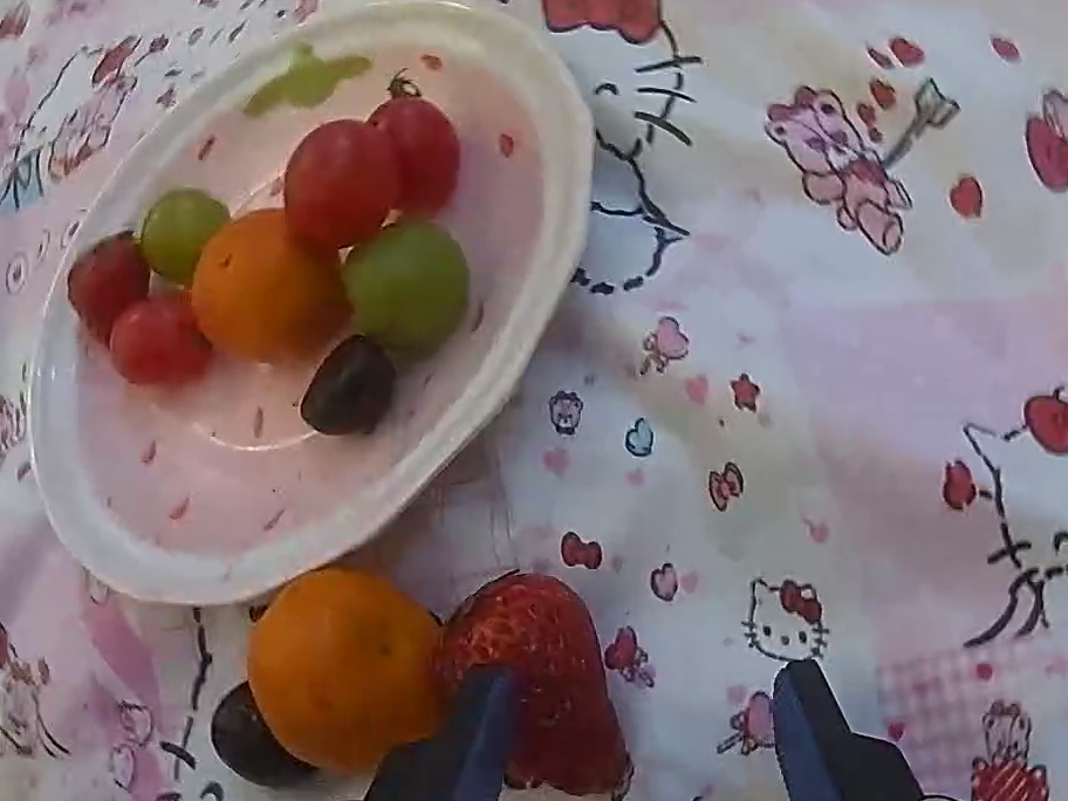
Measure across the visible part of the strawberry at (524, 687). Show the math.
Real size ≈ 4.0 cm
Edges: (498, 578), (549, 785)
Apparent size = sqrt((549 - 498)^2 + (785 - 578)^2) = 213 px
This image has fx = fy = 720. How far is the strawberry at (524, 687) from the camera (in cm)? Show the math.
Distance from the camera = focal length * real size / apparent size = 720 * 4.0 / 213 = 13.5 cm
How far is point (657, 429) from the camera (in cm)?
15.2
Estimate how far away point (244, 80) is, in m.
0.20
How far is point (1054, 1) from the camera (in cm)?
14.5
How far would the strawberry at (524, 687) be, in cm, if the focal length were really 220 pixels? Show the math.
Distance from the camera = focal length * real size / apparent size = 220 * 4.0 / 213 = 4.1 cm
